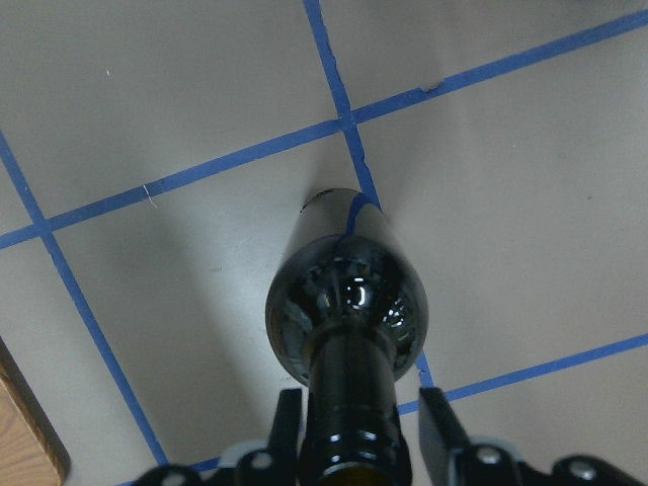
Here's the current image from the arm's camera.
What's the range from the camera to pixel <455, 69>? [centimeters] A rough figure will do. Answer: Approx. 32cm
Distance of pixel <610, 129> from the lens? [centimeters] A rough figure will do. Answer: Approx. 33cm
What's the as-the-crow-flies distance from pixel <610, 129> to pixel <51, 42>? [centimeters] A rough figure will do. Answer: Approx. 39cm
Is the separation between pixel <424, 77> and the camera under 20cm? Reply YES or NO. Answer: NO
